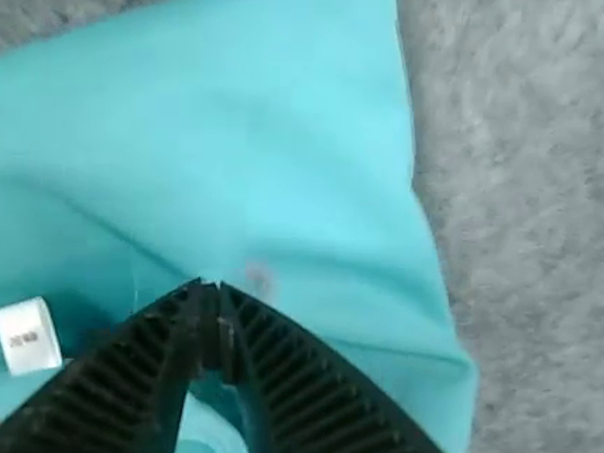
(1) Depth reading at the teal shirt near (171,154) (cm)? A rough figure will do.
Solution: 15 cm
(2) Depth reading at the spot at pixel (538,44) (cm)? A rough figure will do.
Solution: 16 cm
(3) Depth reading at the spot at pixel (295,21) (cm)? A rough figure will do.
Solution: 15 cm
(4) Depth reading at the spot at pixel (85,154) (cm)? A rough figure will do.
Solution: 15 cm
